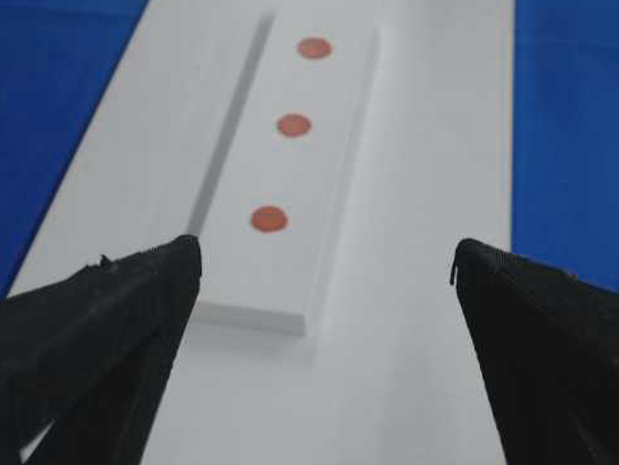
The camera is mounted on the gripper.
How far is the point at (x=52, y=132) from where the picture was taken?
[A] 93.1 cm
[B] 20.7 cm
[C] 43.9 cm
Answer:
[C]
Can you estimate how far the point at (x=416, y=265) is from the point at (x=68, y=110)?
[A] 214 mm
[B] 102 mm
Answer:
[A]
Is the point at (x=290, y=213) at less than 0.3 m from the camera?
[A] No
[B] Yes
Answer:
[A]
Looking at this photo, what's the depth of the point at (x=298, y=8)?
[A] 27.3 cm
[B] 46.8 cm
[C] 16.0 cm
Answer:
[B]
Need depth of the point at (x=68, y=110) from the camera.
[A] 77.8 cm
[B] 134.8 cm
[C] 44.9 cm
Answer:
[C]
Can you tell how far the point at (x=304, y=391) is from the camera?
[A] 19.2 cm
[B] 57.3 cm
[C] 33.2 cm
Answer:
[C]
